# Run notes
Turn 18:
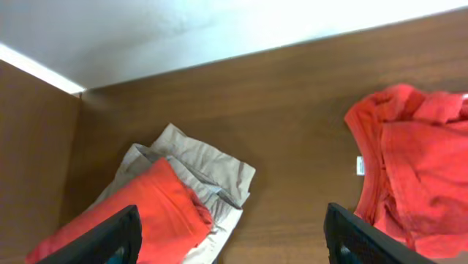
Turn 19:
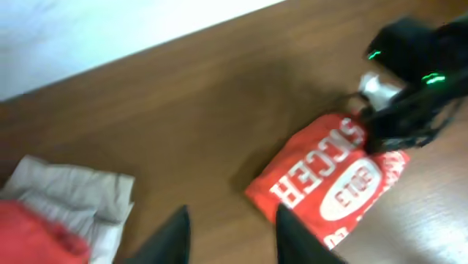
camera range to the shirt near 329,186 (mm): 406
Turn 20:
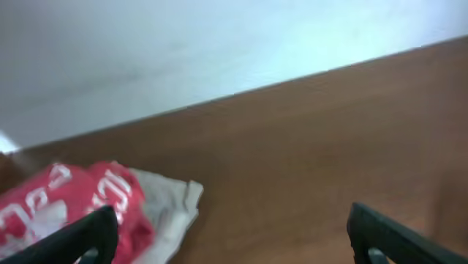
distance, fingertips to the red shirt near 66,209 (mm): 252
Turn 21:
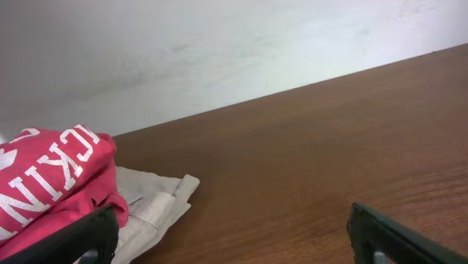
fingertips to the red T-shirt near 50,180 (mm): 190
